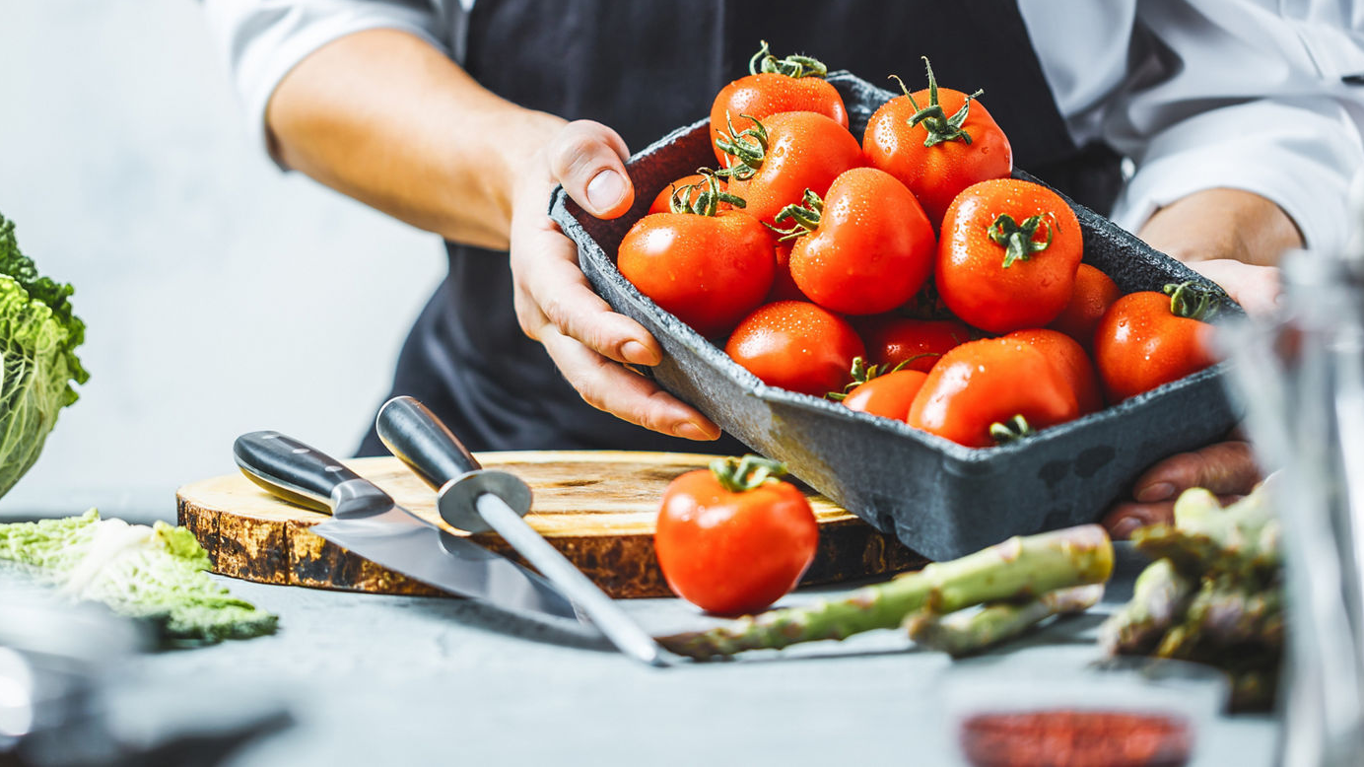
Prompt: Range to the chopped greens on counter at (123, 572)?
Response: Looks like 86.2 centimeters.

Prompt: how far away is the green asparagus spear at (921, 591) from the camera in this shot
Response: Around 79.6 centimeters.

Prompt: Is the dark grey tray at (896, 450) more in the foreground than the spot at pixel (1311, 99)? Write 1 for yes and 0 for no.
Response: 1

